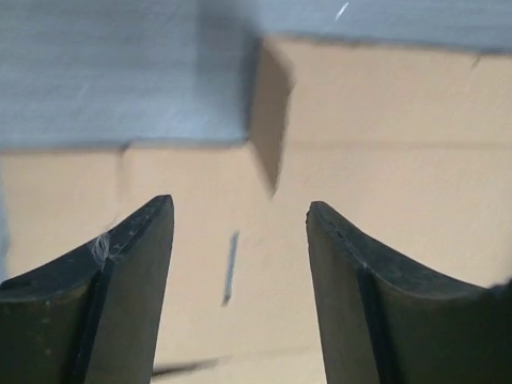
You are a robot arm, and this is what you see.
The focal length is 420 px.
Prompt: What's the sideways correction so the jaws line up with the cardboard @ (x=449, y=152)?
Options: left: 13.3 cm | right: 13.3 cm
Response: right: 13.3 cm

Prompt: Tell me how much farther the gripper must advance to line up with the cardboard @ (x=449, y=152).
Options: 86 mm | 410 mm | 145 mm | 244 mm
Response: 86 mm

